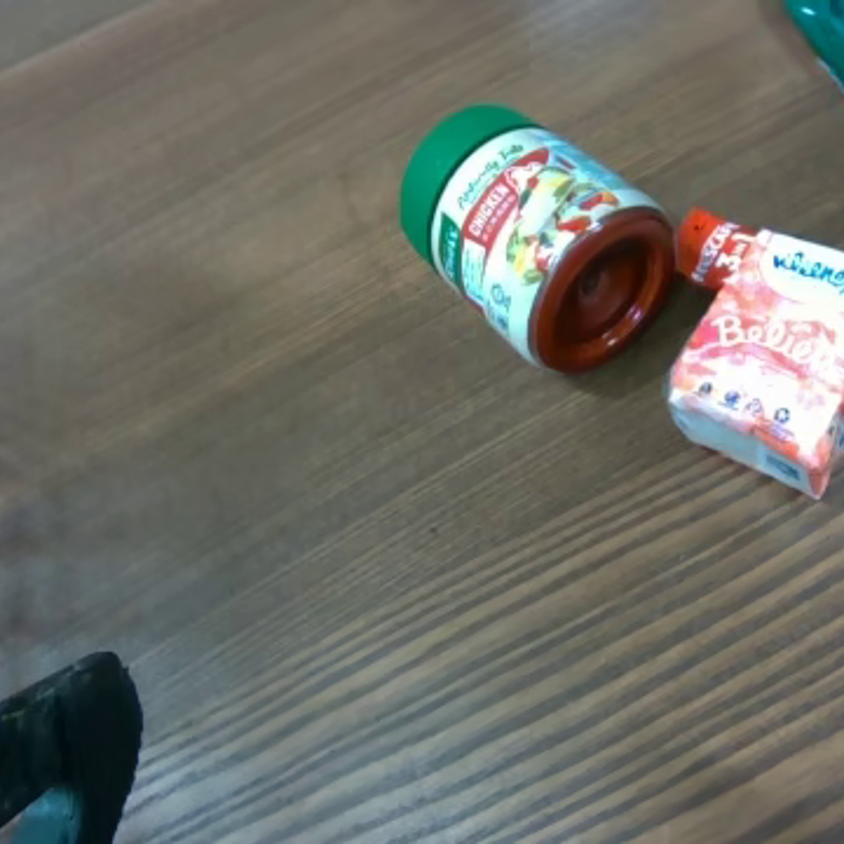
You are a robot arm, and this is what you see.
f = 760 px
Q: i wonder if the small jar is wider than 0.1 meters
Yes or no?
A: No
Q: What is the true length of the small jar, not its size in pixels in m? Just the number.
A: 0.098
